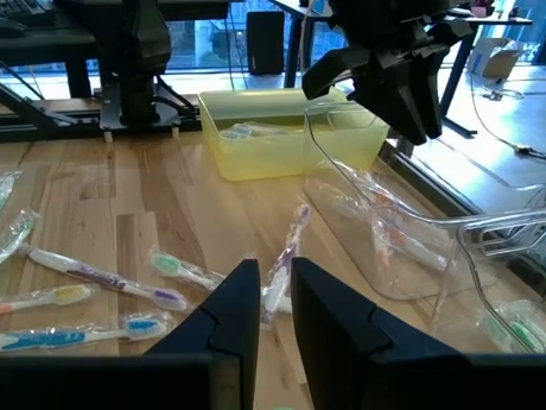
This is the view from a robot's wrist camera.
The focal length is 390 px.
**Question:** The spot at pixel 69,8 — depth? Tell me briefly.
**Answer:** About 911 mm.

**Question:** Distance of the spot at pixel 359,201 from camera < 300 mm? Reply YES or NO.
**Answer:** NO

**Question:** how far away is the spot at pixel 342,73 from the camera in this shot
Tell me briefly.
**Answer:** That's 308 mm.

**Question:** Distance from camera: which is greater, the spot at pixel 375,45 or the spot at pixel 208,137? Tell me briefly.
**Answer:** I'd go with the spot at pixel 208,137.

